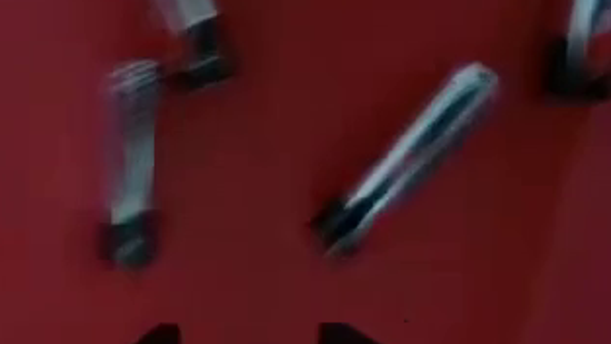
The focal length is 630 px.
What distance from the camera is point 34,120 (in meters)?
0.139

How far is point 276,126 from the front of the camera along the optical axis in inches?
5.70

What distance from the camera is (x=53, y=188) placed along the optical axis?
143 mm

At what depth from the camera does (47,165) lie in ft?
0.465

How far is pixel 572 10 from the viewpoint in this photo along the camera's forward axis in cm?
14.3

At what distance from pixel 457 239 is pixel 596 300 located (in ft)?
0.122

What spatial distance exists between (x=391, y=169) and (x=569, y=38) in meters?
0.043

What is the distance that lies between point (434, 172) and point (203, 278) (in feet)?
0.193

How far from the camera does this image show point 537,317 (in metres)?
0.162

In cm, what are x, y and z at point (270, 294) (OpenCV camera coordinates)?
(-0.9, 3.0, 15.5)

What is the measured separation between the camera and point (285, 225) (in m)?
0.151

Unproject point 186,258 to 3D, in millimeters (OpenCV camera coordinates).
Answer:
(-29, 21, 151)

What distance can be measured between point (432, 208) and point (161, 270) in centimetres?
6.6

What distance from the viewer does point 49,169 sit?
142mm

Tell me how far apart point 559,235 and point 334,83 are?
6.3cm

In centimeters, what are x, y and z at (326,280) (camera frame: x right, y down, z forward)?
(0.5, 2.6, 15.6)

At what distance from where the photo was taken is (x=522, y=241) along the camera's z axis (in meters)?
0.157

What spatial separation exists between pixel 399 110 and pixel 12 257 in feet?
0.324
